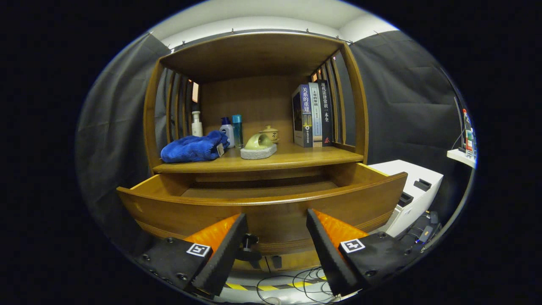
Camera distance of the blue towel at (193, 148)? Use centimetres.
approx. 30.7 cm
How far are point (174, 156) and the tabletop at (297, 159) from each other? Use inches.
approx. 12.5 in
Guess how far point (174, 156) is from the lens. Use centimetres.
approx. 30.0 cm
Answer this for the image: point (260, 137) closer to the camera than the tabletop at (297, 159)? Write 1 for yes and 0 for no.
0
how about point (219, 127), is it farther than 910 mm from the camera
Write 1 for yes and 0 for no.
0
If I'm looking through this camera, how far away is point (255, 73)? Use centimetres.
approx. 51.3 cm
